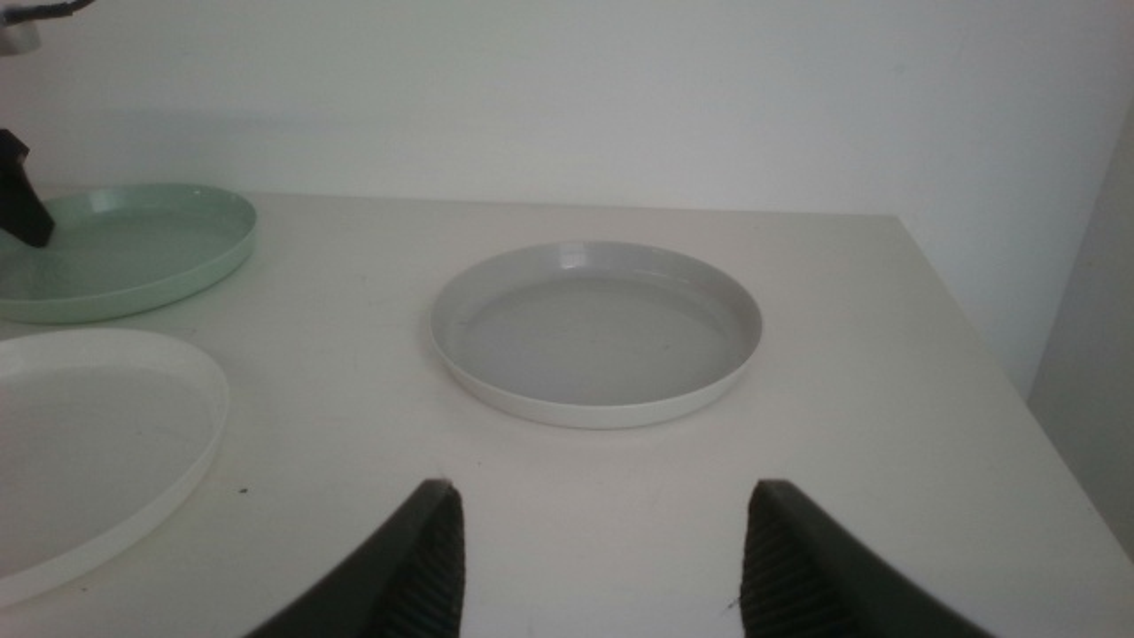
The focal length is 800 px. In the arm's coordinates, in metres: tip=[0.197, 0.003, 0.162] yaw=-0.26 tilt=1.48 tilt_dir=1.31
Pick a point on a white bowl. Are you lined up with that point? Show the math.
White bowl: pixel (89, 442)
Spot straight below the gripper: below the picture
Gap right in the picture ≈ -0.238 m
Gap up in the picture ≈ 0.224 m
Picture right, in the arm's axes = (cos(yaw), sin(yaw)) = (cos(-0.26), sin(-0.26)) = (0.966, -0.257)
Picture up, in the arm's axes = (-sin(yaw), cos(yaw)) = (0.257, 0.966)
Move = gap right × picture right + gap up × picture up = -0.238 × (0.966, -0.257) + 0.224 × (0.257, 0.966) = (-0.172, 0.278) m
Target = tip + move = (0.197, 0.003) + (-0.172, 0.278) = (0.025, 0.281) m
Distance to move = √((-0.172)² + 0.278²) = 0.327 m
Lined up (within 0.02 m)? 0.327 ≥ 0.02, so no
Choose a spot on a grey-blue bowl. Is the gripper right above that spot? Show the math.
Grey-blue bowl: pixel (599, 332)
Spot straight below the gripper: below the picture
Gap right in the picture ≈ 0.009 m
Gap up in the picture ≈ 0.327 m
Picture right, in the arm's axes = (cos(yaw), sin(yaw)) = (cos(-0.26), sin(-0.26)) = (0.966, -0.257)
Picture up, in the arm's axes = (-sin(yaw), cos(yaw)) = (0.257, 0.966)
Move = gap right × picture right + gap up × picture up = 0.009 × (0.966, -0.257) + 0.327 × (0.257, 0.966) = (0.093, 0.314) m
Target = tip + move = (0.197, 0.003) + (0.093, 0.314) = (0.290, 0.317) m
Distance to move = √(0.093² + 0.314²) = 0.327 m
Lined up (within 0.02 m)? 0.327 ≥ 0.02, so no
